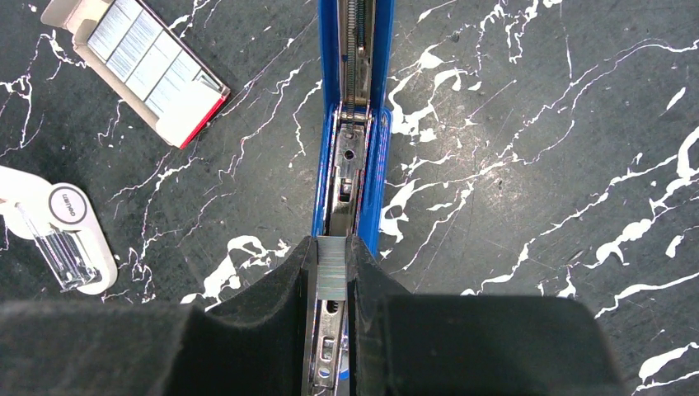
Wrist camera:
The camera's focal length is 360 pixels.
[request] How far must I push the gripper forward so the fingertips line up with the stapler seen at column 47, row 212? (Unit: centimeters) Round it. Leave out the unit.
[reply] 3
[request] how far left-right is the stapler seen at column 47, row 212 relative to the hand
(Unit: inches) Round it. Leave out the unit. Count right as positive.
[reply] -6
